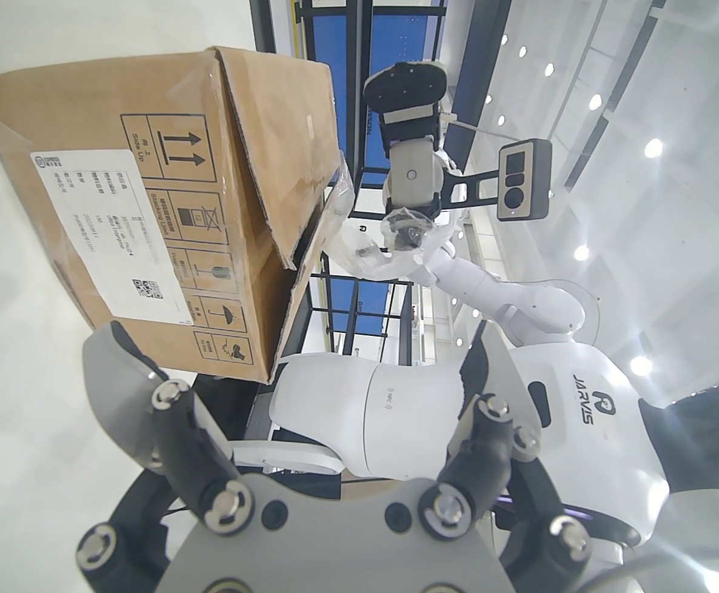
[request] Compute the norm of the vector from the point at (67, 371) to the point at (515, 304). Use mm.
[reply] 724 millimeters.
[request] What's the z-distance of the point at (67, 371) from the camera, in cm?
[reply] 20.6 centimeters.
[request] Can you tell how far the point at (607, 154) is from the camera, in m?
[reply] 4.087 meters.
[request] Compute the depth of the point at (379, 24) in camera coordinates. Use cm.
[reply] 229.9 centimeters.
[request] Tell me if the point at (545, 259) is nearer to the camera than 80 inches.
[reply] No.
